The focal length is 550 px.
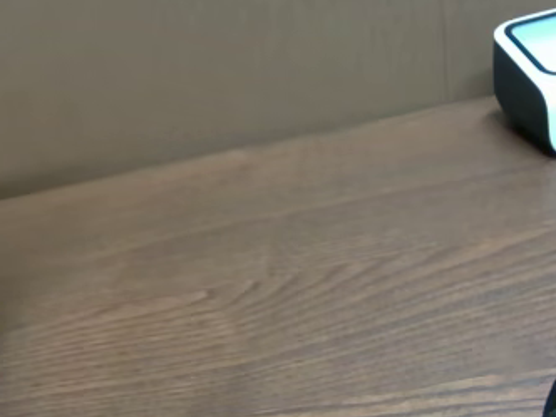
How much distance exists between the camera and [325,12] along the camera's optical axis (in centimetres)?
55.7

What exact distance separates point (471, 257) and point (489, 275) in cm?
2.2

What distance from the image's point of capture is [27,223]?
1.849ft

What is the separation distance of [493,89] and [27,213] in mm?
525

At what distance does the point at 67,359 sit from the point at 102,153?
1.041 feet

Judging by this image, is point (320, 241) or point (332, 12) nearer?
point (320, 241)

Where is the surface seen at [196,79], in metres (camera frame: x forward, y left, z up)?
(0.588, 0.089, 0.140)

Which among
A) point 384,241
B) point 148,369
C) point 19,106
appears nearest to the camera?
point 148,369

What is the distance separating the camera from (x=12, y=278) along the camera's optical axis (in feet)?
1.548

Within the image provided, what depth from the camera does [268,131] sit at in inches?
24.36

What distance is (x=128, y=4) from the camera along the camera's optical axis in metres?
0.548

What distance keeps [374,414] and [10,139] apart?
52.7cm

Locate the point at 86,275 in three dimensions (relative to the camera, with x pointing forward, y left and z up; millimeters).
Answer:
(453, 163, -57)

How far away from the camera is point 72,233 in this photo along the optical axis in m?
0.525

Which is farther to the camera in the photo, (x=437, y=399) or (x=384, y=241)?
(x=384, y=241)

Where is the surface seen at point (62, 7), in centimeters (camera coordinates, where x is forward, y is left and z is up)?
(54.8, 22.2, 20.7)

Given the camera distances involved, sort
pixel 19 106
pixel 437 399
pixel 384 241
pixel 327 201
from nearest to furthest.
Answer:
pixel 437 399 → pixel 384 241 → pixel 327 201 → pixel 19 106

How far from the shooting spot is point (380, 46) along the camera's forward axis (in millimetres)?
575

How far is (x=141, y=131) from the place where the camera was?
0.616 meters

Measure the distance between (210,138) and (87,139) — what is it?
142mm

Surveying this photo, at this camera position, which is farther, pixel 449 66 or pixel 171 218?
pixel 449 66

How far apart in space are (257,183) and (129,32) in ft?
0.690

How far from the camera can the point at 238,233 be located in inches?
18.24
